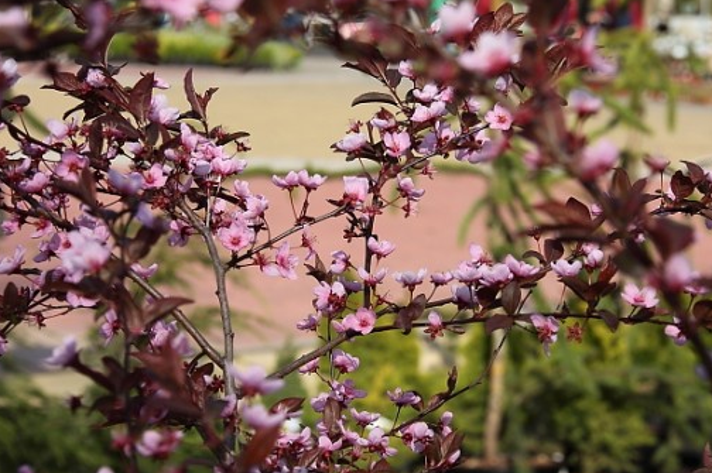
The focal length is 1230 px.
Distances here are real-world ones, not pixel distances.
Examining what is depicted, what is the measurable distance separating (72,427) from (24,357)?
271 centimetres

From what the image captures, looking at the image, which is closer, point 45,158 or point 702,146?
point 45,158

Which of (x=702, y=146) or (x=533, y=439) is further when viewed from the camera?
(x=702, y=146)

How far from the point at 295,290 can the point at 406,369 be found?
10.0 ft

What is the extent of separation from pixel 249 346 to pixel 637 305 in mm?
5230

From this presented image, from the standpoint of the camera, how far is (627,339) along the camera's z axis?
5119 millimetres

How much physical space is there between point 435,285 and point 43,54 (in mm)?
867

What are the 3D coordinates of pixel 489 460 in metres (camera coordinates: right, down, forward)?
(0.53, 0.88, 4.87)

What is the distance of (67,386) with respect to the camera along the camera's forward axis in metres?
6.00

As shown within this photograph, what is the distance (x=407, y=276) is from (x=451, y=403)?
345cm

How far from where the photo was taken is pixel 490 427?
16.0 ft

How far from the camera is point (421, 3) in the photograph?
3.61ft

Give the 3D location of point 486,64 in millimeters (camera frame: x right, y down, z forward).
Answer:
(107, -142, 1008)

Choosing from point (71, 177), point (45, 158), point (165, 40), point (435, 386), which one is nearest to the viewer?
point (71, 177)

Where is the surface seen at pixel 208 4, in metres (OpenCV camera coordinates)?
(-0.12, -0.19, 1.02)

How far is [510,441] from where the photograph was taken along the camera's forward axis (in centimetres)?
488

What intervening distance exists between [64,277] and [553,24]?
26.9 inches

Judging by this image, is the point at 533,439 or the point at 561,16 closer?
the point at 561,16

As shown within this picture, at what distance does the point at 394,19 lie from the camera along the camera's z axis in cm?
106

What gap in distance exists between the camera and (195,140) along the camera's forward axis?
1.76 metres

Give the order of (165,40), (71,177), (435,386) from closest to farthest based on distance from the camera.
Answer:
(71,177)
(435,386)
(165,40)

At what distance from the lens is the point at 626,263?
105 cm

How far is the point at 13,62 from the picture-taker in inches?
58.9
